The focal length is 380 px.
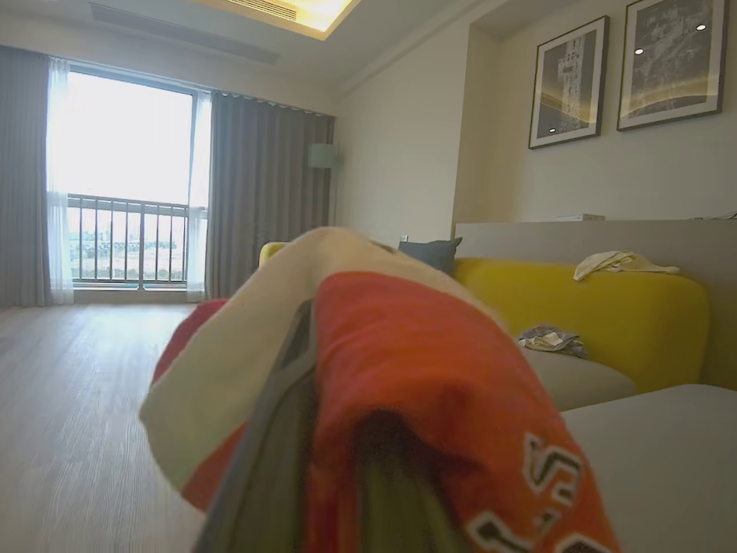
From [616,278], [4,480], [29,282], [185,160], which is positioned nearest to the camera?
[4,480]

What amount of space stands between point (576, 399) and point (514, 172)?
5.845 feet

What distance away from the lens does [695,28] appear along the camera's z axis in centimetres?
158.3

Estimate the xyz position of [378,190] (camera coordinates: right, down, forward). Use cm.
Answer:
(8.1, -77.1, 336.0)

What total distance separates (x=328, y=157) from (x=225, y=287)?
5.530 feet

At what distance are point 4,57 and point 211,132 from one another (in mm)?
1563

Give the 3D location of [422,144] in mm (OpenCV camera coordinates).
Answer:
(403, -998, 2843)

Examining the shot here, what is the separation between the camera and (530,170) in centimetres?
237.4

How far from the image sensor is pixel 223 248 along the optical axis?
3482mm

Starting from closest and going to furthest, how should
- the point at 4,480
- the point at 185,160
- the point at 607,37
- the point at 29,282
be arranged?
1. the point at 4,480
2. the point at 607,37
3. the point at 29,282
4. the point at 185,160

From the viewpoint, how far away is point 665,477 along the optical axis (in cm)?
58.4

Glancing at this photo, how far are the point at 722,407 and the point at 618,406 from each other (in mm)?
295

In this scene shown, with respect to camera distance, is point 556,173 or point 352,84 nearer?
point 556,173

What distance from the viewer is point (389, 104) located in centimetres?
320.8

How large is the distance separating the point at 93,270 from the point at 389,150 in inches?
107.47

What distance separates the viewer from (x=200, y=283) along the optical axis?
3462 mm

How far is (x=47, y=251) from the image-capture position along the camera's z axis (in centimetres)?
271.8

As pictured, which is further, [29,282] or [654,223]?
[29,282]

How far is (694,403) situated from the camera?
0.955m

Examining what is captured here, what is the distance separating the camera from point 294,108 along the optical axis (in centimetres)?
368.1

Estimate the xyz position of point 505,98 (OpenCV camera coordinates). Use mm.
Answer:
(915, -1192, 2539)

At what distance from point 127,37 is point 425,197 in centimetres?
270.4

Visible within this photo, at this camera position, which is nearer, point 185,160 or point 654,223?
point 654,223
